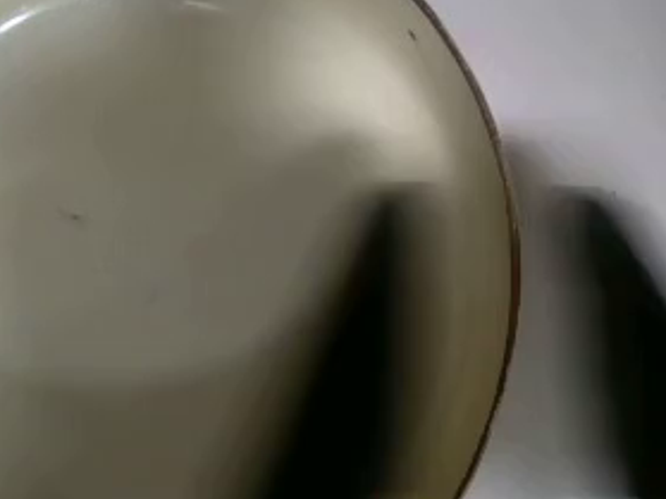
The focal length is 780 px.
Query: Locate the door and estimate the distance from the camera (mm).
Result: I can't find the door in this picture.
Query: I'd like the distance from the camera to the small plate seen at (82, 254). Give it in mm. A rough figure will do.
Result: 171 millimeters
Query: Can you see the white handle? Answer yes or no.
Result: No
